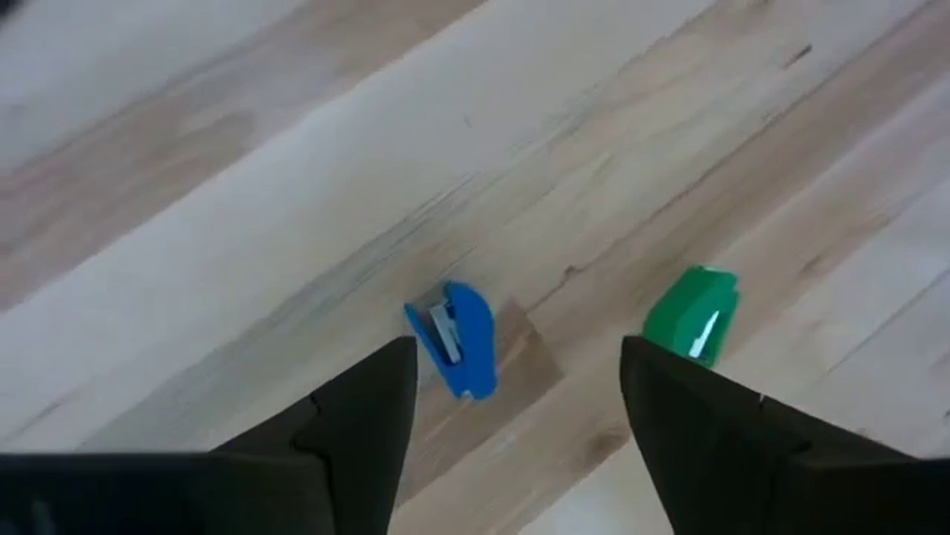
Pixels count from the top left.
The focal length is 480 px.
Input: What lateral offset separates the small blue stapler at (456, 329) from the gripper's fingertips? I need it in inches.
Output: left 0.7
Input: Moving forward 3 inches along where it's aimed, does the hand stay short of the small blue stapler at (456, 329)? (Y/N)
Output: N
